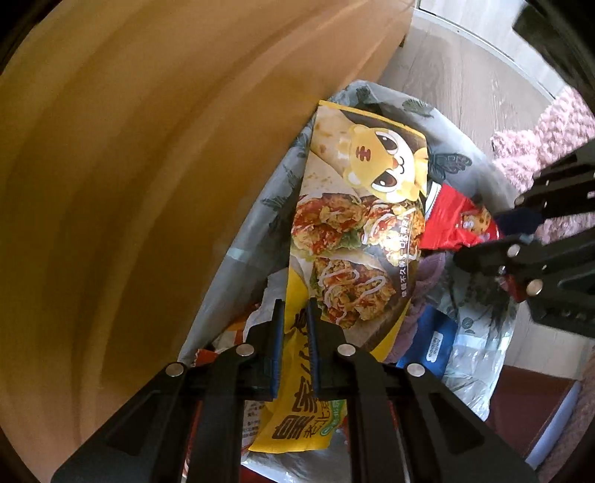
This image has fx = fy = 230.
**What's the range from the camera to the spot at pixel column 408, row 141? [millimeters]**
101 mm

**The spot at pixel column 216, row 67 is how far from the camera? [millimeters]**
57 mm

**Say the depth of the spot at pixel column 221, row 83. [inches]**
2.5 in

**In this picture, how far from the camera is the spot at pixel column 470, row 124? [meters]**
0.325 m

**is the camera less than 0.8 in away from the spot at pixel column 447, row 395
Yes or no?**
no

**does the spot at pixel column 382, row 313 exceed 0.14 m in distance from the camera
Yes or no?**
no

